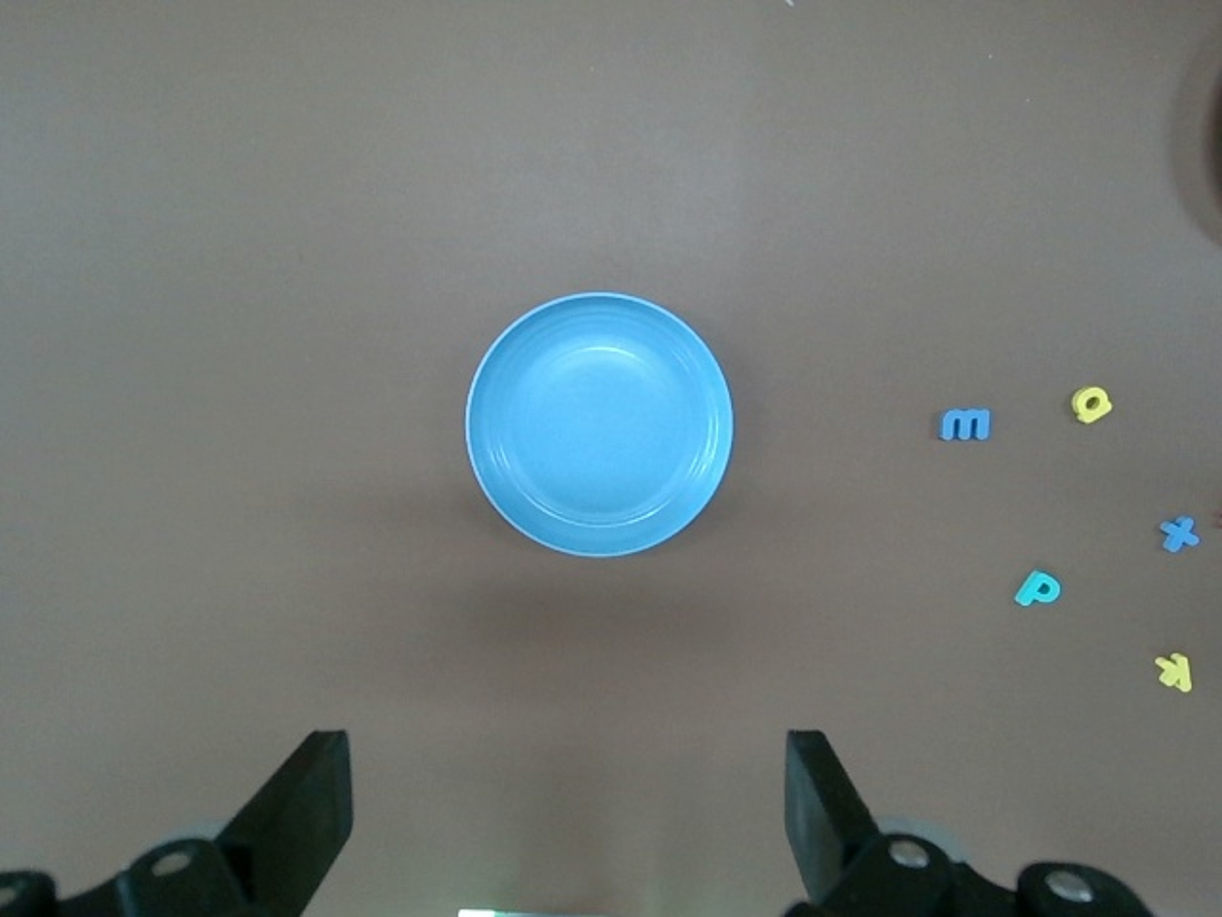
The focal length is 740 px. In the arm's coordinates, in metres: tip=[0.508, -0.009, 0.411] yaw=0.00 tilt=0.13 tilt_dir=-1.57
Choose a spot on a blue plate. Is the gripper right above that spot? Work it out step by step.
Blue plate: at (600, 419)
Spot straight below the gripper: (602, 431)
Offset right in the image: about -0.001 m
Offset up in the image: about 0.010 m
Image right, in the arm's axes = (cos(yaw), sin(yaw)) = (cos(0.00), sin(0.00)) = (1.000, 0.000)
Image up, in the arm's axes = (-sin(yaw), cos(yaw)) = (0.000, 1.000)
Move = offset right * image right + offset up * image up = -0.001 * (1.000, 0.000) + 0.010 * (0.000, 1.000) = (-0.001, 0.010) m
Goal = tip + move = (0.508, -0.009) + (-0.001, 0.010) = (0.507, 0.001) m
Length of the move = sqrt((-0.001)^2 + 0.010^2) = 0.010 m
Lined up (within 0.02 m)? 0.010 < 0.02, so yes
